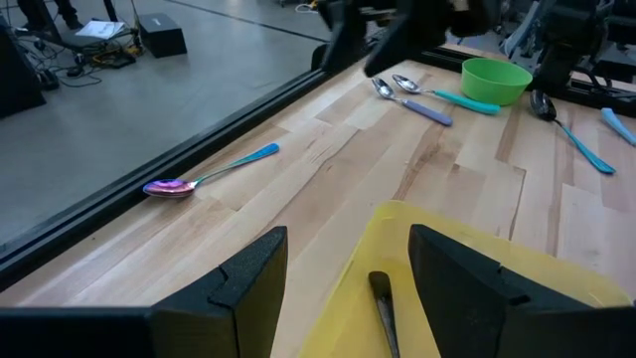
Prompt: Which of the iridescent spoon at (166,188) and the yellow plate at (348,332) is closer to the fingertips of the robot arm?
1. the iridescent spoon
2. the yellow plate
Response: 2

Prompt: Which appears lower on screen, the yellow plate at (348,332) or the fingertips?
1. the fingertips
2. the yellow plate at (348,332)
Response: 2

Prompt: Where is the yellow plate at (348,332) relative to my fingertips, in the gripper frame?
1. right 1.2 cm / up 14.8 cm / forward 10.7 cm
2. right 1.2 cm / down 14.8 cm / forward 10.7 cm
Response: 2

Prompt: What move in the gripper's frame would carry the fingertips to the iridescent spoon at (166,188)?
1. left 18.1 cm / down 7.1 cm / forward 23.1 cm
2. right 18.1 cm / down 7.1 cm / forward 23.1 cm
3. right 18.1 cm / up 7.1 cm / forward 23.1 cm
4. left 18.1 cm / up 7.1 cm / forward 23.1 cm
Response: 1

